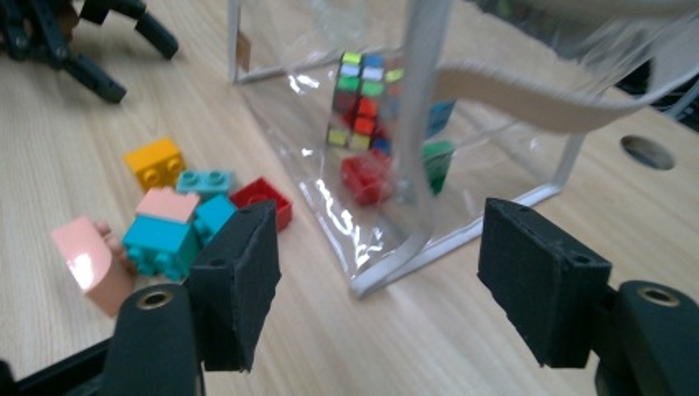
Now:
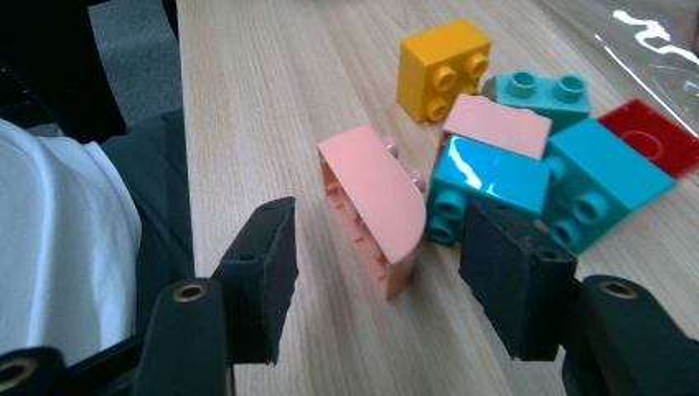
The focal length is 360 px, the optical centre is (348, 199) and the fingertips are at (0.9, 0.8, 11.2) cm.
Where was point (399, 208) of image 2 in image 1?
[95, 264]
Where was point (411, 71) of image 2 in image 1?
[132, 173]
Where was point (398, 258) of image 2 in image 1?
[88, 290]
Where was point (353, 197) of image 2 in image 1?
[69, 263]
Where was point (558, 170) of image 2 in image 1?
[198, 226]
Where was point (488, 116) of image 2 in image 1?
[163, 200]
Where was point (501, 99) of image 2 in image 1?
[178, 188]
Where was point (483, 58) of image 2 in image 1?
[178, 161]
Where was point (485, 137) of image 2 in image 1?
[156, 214]
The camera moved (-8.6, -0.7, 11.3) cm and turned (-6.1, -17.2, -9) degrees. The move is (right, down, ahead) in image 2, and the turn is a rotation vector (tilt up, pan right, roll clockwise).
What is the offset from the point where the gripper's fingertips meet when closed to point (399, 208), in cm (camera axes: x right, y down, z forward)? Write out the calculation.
Same point in image 1: (95, 264)
Lens distortion: small
With the camera's turn undone = (95, 264) rotated by (6.1, 17.2, 9) degrees = (230, 192)
Disparity in x = 230 - 399 = -169 px
Pixels from centre = 230 - 348 = -118 px
Depth = (focal length · move right - pixels from centre · move ahead) / disparity = (360 · (-8.6) - (-118) · 11.3) / (-169) = (-3096 - (-1333.4)) / (-169) = -1762.6 / (-169) = 10.4 cm
Right of the camera = (x - centre x) · depth / focal length = (399 - 348) · 10.4 / 360 = 1.5 cm
Down from the camera = (y - centre y) · depth / focal length = (208 - 199) · 10.4 / 360 = 0.3 cm
Offset = (right, down, depth) - fingertips = (1.5, 0.3, 10.4) - (0.9, 0.8, 11.2) = (0.6, -0.5, -0.8) cm
Is that point where the fingertips would close? yes
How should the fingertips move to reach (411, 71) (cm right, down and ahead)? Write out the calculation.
Same point in image 1: (132, 173)
Lens distortion: small
With the camera's turn undone = (132, 173) rotated by (6.1, 17.2, 9) degrees = (266, 117)
Disparity in x = 266 - 411 = -145 px
Pixels from centre = 266 - 348 = -82 px
Depth = (focal length · move right - pixels from centre · move ahead) / disparity = (360 · (-8.6) - (-82) · 11.3) / (-145) = (-3096 - (-926.6)) / (-145) = -2169.4 / (-145) = 15.0 cm
Right of the camera = (x - centre x) · depth / focal length = (411 - 348) · 15.0 / 360 = 2.6 cm
Down from the camera = (y - centre y) · depth / focal length = (71 - 199) · 15.0 / 360 = -5.3 cm
Offset = (right, down, depth) - fingertips = (2.6, -5.3, 15.0) - (0.9, 0.8, 11.2) = (1.7, -6.1, 3.8) cm
Is that point where the fingertips would close? no
